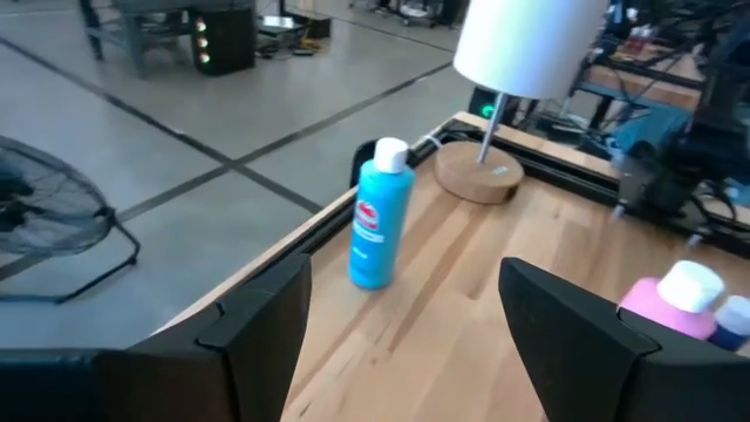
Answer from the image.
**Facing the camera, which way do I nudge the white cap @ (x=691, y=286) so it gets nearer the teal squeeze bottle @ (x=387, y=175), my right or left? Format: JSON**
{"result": "right"}

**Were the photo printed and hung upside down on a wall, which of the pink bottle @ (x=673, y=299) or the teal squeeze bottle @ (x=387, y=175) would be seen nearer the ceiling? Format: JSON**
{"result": "the pink bottle"}

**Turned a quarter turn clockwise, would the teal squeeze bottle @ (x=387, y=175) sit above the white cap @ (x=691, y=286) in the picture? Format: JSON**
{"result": "yes"}

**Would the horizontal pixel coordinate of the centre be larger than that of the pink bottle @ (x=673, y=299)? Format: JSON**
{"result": "no"}

